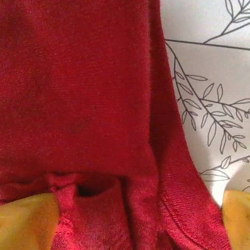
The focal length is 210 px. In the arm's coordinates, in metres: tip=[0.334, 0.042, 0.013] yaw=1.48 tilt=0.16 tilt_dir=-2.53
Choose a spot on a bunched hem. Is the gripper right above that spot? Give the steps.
Bunched hem: pixel (179, 207)
Going straight down, the gripper lands at: (139, 201)
Error right in the picture ~ 0.017 m
Error up in the picture ~ 0.002 m
Picture right, in the arm's axes = (cos(yaw), sin(yaw)) = (cos(1.48), sin(1.48)) = (0.091, 0.996)
Picture up, in the arm's axes = (-sin(yaw), cos(yaw)) = (-0.996, 0.091)
Move = error right * picture right + error up * picture up = 0.017 * (0.091, 0.996) + 0.002 * (-0.996, 0.091) = (0.000, 0.017) m
Target = tip + move = (0.334, 0.042) + (0.000, 0.017) = (0.334, 0.059) m
Distance to move = sqrt(0.000**2 + 0.017**2) = 0.017 m
Lined up (within 0.02 m)? 0.017 < 0.02, so yes
